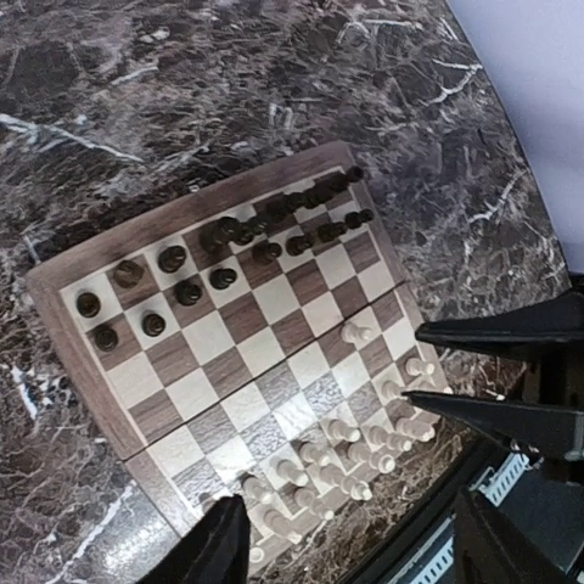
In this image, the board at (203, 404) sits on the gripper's left.
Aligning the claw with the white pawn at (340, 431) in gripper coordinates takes 0.2 inches to the left and 5.8 inches down.
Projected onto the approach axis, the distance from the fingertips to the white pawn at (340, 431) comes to 7.6 inches.
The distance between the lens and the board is 11.0 inches.
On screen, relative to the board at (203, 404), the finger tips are lower.
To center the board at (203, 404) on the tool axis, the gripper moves 4.0 inches to the left and 3.9 inches down.
